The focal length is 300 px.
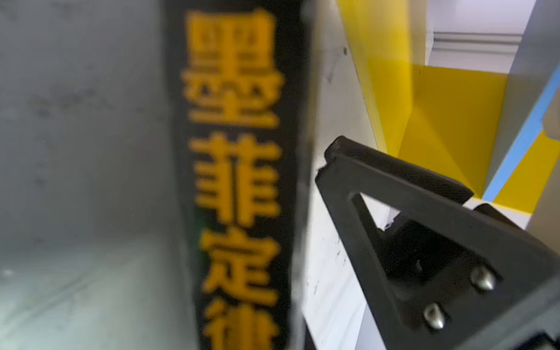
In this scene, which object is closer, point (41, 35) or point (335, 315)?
point (41, 35)

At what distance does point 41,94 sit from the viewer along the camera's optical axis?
73 millimetres

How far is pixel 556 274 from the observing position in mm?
102

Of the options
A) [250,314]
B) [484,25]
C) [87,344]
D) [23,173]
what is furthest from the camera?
[484,25]

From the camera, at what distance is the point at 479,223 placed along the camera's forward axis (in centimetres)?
11.2

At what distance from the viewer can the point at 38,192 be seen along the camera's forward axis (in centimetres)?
7.9

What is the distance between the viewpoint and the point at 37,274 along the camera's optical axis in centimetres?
8.6

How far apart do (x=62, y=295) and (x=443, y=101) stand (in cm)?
56.6

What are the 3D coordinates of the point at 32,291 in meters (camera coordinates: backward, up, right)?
(-0.086, -0.031, -0.071)

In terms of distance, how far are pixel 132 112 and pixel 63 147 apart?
2.3 centimetres

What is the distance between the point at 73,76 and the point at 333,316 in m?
0.432

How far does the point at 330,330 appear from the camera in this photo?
17.20 inches

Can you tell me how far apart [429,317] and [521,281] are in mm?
33

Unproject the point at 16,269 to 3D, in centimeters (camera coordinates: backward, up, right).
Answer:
(-8.0, -2.4, -7.1)

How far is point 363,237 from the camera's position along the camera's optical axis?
0.427ft

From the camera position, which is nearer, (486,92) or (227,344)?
(227,344)

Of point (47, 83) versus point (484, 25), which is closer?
point (47, 83)

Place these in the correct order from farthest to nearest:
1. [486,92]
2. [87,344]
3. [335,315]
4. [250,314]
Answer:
1. [486,92]
2. [335,315]
3. [87,344]
4. [250,314]

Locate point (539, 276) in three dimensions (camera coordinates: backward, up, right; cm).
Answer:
(-10.4, -2.8, 8.0)

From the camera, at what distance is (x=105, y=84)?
3.41 inches

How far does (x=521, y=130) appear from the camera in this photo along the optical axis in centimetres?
27.7
